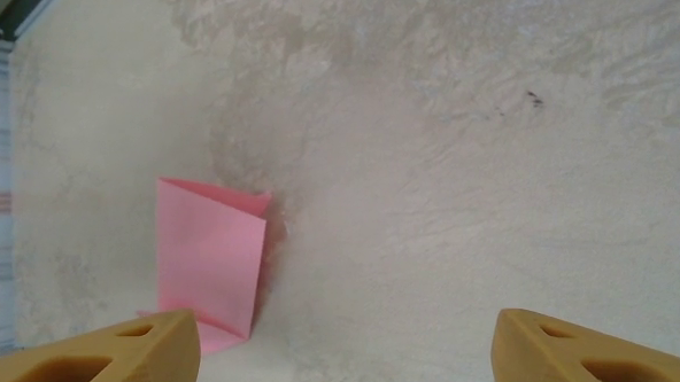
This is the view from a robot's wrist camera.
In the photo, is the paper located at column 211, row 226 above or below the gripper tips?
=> In the photo, the paper located at column 211, row 226 is above the gripper tips.
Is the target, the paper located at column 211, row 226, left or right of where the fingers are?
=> Left for the paper located at column 211, row 226.
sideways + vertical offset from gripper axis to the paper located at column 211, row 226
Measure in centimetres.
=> It's 10.0 centimetres left and 11.6 centimetres down.
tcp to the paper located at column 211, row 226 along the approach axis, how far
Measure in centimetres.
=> Around 20.7 centimetres to go.
